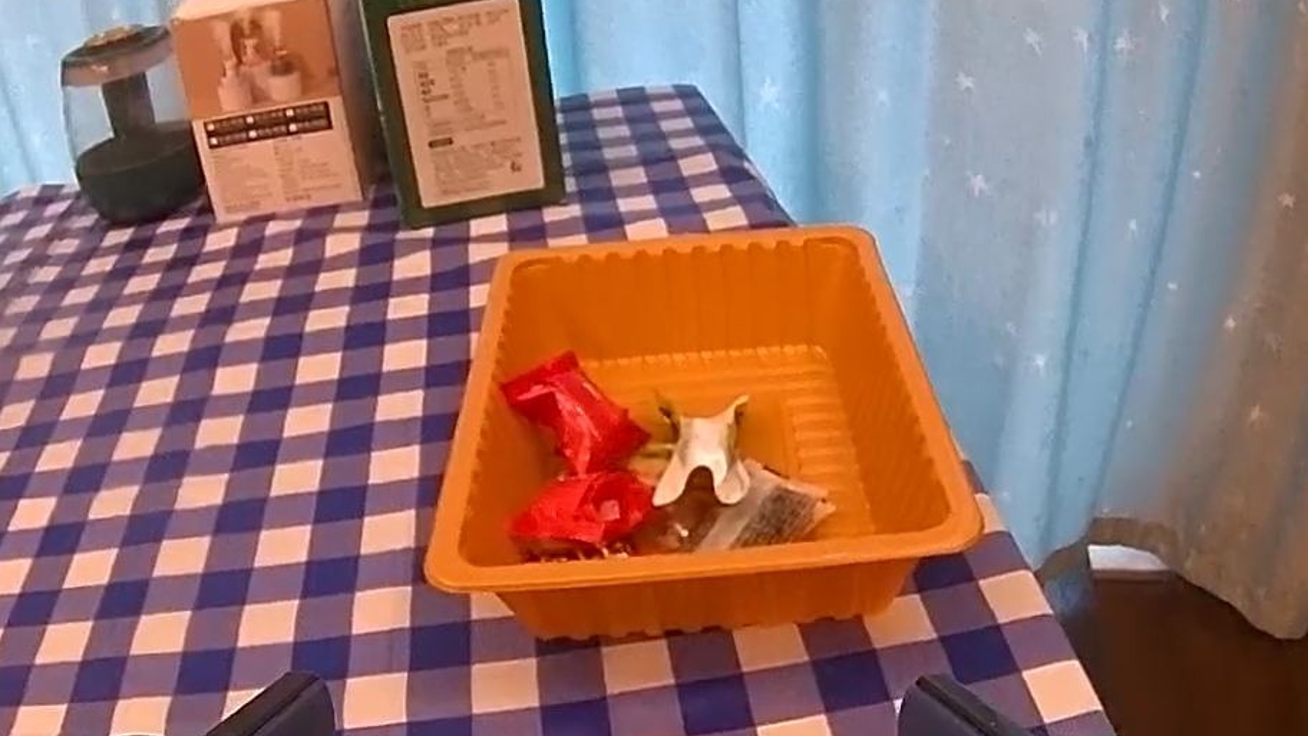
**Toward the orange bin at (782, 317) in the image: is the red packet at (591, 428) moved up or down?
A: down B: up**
B

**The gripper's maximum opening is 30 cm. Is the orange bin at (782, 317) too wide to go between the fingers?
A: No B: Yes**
A

